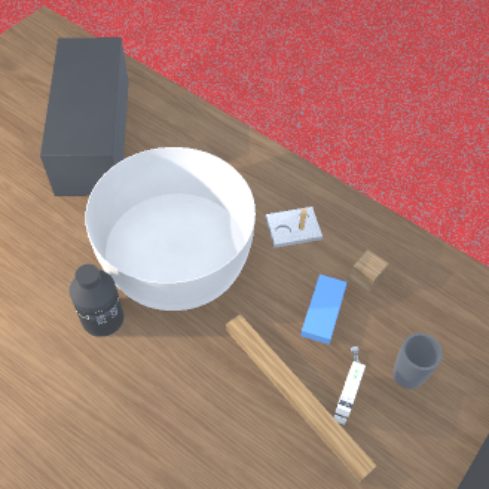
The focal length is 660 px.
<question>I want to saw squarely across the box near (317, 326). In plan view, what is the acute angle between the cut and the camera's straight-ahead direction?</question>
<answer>72 deg</answer>
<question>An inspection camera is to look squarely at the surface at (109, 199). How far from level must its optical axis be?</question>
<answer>7 deg</answer>
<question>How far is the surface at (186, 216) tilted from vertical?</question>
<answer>90 deg</answer>
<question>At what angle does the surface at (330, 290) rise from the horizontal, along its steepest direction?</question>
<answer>0 deg</answer>
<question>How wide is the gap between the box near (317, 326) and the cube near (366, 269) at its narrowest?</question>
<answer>1.6 centimetres</answer>
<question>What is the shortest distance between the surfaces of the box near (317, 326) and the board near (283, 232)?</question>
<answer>6.9 centimetres</answer>
